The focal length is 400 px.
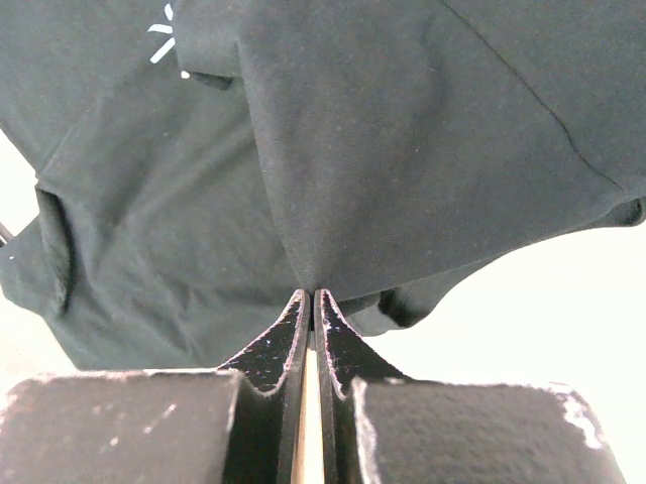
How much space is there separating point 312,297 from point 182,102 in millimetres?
189

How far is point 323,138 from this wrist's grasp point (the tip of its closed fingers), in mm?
98

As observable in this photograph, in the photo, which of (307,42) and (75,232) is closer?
(307,42)

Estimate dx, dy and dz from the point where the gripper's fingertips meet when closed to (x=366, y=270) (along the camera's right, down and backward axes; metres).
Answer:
(0.027, -0.007, -0.063)

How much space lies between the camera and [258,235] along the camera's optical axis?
280 mm

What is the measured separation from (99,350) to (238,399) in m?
0.39

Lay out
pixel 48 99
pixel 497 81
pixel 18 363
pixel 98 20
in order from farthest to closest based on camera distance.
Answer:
pixel 18 363 > pixel 48 99 > pixel 98 20 > pixel 497 81

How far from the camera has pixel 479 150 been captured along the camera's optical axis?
216 mm

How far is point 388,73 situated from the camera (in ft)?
0.70

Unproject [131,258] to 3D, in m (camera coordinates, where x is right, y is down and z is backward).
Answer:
(-0.155, 0.011, -0.318)

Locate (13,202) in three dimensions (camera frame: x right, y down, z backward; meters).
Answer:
(-0.270, -0.038, -0.341)

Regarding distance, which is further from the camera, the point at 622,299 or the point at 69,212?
the point at 69,212

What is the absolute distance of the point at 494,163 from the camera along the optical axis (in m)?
0.22

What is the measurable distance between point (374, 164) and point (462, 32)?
0.08m

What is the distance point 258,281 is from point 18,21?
25.0 centimetres

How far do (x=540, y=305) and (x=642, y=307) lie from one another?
5.3 centimetres

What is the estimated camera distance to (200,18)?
0.22 metres

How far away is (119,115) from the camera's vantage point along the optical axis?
0.883 ft

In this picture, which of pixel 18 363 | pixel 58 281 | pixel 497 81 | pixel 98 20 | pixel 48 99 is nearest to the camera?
pixel 497 81

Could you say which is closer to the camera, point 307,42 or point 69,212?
point 307,42

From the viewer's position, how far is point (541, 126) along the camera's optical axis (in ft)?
0.68

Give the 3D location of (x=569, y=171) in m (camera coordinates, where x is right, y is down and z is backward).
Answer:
(0.132, -0.039, -0.209)

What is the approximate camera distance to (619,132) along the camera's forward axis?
0.649 feet

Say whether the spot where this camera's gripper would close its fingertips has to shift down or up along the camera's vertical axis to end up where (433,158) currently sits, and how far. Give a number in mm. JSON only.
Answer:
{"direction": "up", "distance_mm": 68}

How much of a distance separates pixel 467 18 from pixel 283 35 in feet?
0.32

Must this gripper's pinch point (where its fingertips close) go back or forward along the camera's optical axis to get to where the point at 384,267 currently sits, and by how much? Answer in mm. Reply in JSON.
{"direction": "forward", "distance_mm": 66}

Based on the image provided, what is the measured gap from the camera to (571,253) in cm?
22.7
